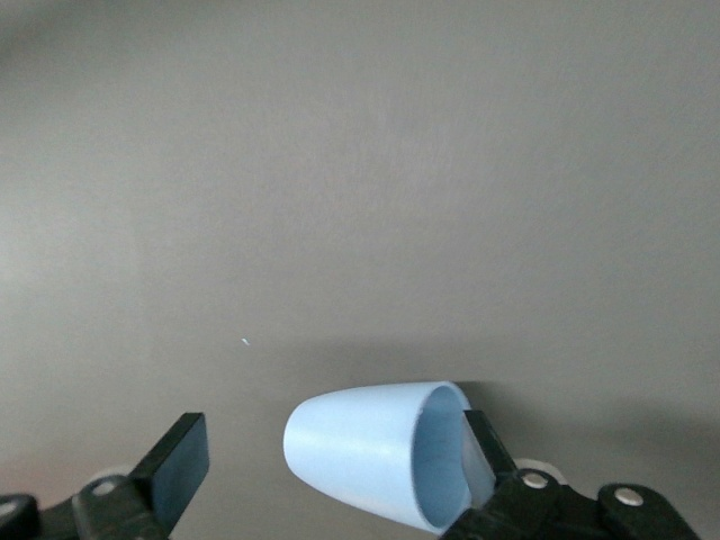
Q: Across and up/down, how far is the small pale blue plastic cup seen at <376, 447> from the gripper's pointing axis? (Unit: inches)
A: 0.7 inches right, then 1.4 inches down.
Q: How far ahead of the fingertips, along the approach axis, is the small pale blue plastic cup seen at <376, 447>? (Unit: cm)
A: About 6.6 centimetres.
